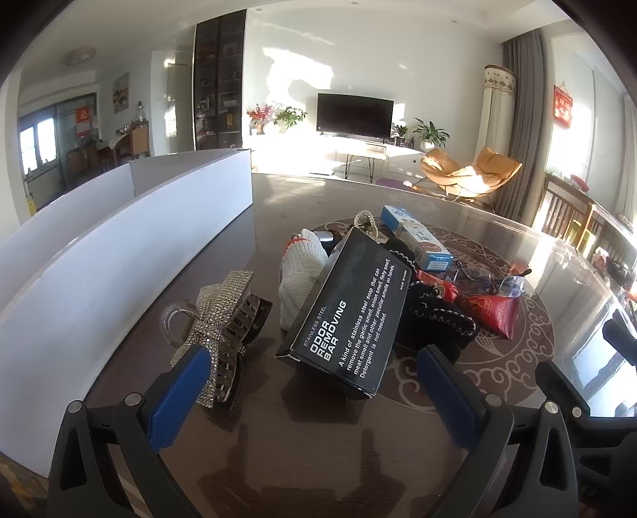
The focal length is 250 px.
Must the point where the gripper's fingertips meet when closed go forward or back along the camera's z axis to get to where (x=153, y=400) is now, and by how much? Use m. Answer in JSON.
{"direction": "back", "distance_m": 0.069}

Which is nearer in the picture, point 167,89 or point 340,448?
point 340,448

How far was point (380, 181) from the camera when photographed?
8.252 ft

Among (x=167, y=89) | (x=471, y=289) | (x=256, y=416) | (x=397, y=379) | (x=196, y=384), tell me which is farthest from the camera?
(x=167, y=89)

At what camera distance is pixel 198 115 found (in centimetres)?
273.2

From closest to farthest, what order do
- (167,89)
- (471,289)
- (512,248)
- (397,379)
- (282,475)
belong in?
(282,475)
(397,379)
(471,289)
(512,248)
(167,89)

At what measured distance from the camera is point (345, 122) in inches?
97.13

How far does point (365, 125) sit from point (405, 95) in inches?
25.58

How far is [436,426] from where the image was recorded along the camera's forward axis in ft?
0.48

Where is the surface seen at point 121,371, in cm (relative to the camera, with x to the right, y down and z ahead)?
(-17.7, 8.8, 16.4)

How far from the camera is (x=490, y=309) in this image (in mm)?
194

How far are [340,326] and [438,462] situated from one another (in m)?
0.13

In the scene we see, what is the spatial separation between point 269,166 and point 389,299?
304.8cm

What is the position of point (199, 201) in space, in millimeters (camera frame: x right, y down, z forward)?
(-146, -96, 284)

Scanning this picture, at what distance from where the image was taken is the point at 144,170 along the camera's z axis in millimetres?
393

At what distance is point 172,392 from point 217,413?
106mm

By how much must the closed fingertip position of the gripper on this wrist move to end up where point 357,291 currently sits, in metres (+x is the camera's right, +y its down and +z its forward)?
(0.030, -0.024, 0.034)

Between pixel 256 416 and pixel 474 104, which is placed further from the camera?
pixel 474 104

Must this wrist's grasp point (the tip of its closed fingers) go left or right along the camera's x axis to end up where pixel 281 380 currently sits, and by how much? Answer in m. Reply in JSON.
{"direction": "left", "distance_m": 0.024}

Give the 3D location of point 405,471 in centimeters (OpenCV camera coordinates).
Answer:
(6.4, 13.4, 12.1)

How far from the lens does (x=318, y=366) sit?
0.13 m

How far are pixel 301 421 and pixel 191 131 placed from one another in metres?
4.18

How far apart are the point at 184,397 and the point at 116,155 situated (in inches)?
178.33

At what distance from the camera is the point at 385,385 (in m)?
0.18

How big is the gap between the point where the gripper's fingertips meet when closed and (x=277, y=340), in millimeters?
92

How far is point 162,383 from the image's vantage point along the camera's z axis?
71mm
